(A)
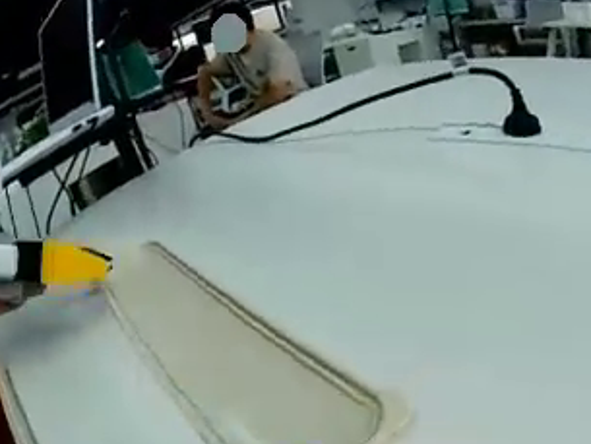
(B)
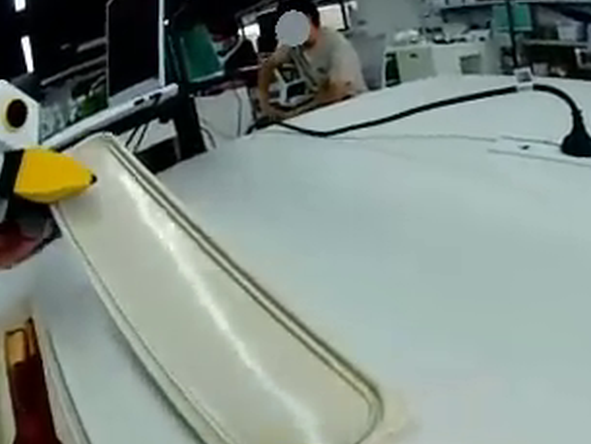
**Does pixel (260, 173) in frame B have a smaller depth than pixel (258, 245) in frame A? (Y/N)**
N

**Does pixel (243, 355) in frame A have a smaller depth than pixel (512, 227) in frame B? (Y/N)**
Y

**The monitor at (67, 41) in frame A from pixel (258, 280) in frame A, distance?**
0.602 m

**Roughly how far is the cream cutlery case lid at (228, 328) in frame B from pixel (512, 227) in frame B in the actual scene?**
0.175 m

